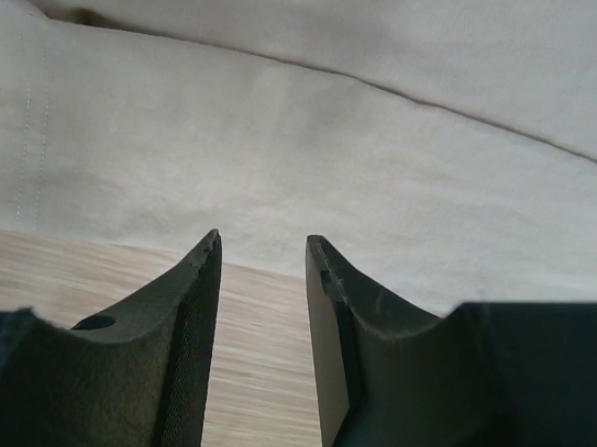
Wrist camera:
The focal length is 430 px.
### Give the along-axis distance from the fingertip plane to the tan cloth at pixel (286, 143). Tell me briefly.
54mm forward.

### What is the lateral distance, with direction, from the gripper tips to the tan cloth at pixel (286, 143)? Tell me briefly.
Something like 8mm right.

